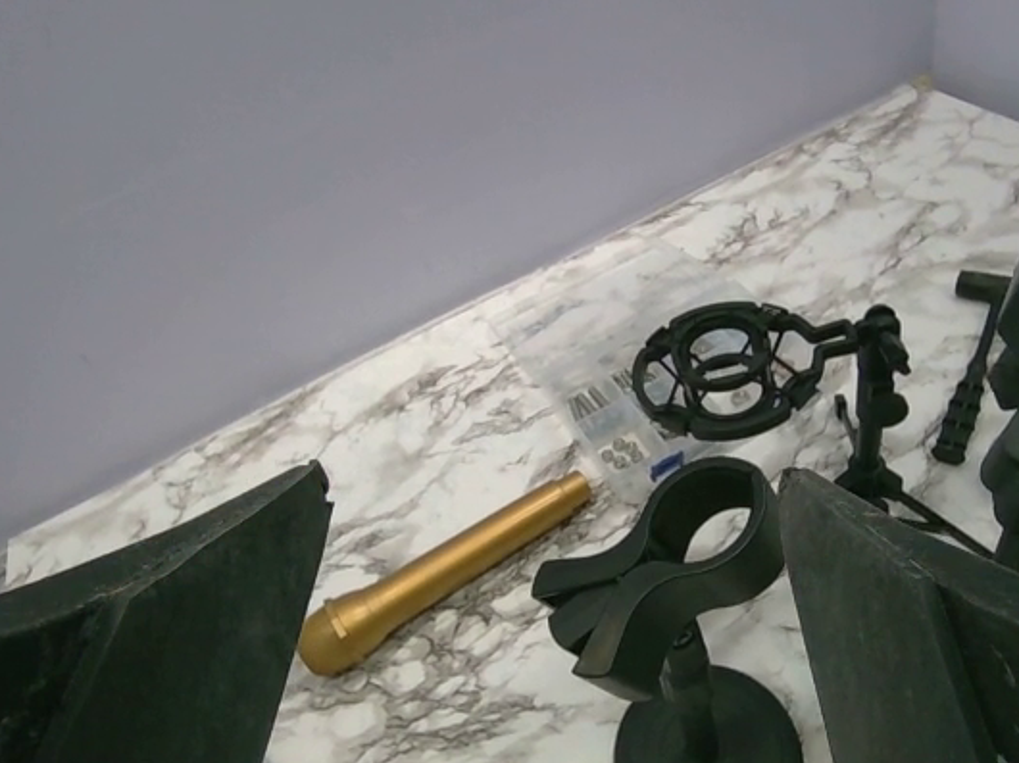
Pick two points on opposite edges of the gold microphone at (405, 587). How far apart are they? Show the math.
Physical size: about 22.7 cm
Opposite edges: (302, 659), (572, 472)
Size in the image = sqrt((572 - 302)^2 + (659 - 472)^2) = 328 px
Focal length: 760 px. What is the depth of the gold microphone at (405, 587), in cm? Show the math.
Depth = focal length * physical size / size in the image = 760 * 22.7 / 328 = 52.6 cm
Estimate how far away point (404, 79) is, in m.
0.638
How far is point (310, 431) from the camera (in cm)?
70.8
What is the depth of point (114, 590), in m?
0.087
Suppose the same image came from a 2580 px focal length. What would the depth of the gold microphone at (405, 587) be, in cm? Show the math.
Depth = focal length * physical size / size in the image = 2580 * 22.7 / 328 = 178.6 cm
